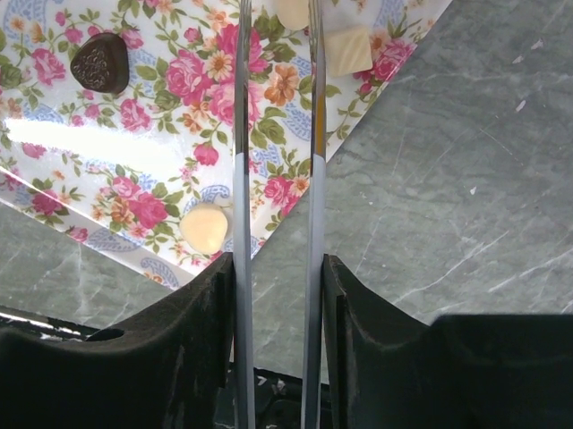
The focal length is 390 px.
(1) How close are the fingertips to the floral tray at (x=100, y=161), distance-wise?
A: 26.5 cm B: 16.6 cm
Solution: B
(2) Forward gap along the tool axis between gripper tips and the chocolate at (x=100, y=60)?
A: 12.0 cm B: 5.8 cm
Solution: A
(3) Do we move right or left to line up with the chocolate at (x=100, y=60)?
A: left B: right
Solution: A
